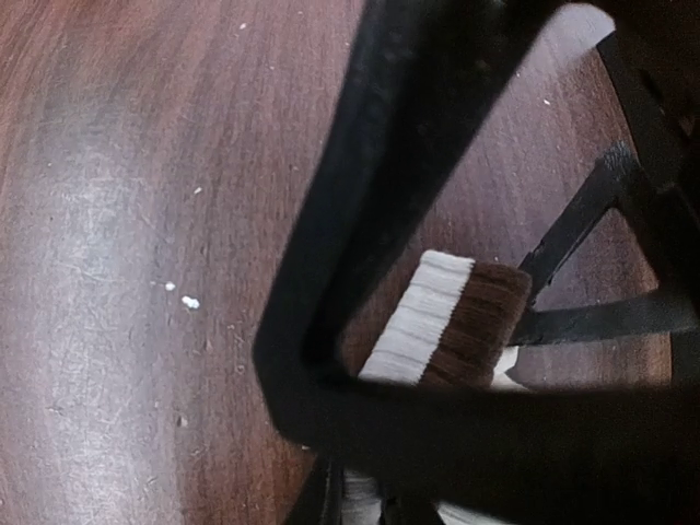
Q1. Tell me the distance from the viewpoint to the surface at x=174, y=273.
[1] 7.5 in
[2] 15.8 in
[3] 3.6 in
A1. [3] 3.6 in

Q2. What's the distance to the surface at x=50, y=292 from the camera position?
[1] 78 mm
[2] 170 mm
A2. [1] 78 mm

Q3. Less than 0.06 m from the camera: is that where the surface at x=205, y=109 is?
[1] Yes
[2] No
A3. [2] No

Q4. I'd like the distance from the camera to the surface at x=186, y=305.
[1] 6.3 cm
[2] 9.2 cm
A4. [2] 9.2 cm

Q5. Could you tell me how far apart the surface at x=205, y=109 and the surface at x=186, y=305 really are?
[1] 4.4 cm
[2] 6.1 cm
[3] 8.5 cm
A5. [2] 6.1 cm

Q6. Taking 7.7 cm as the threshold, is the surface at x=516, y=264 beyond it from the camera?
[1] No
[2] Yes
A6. [2] Yes

